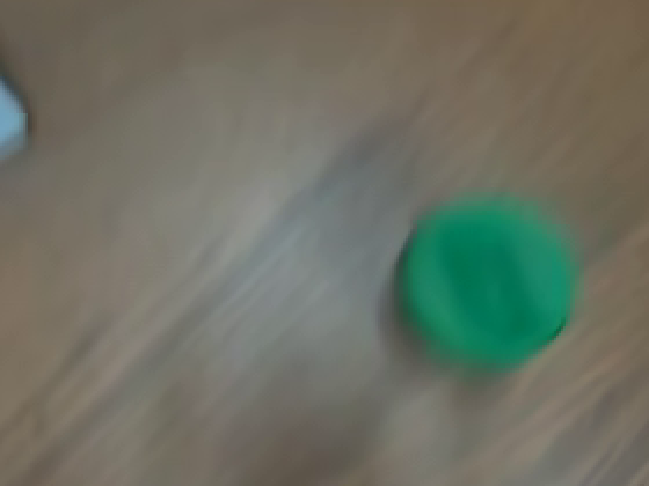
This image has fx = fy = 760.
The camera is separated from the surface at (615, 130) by 379 mm.
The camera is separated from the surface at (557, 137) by 378 mm.
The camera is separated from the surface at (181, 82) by 380 mm.
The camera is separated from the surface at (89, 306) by 360 mm.
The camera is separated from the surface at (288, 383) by 356 mm.
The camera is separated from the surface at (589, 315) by 363 mm.
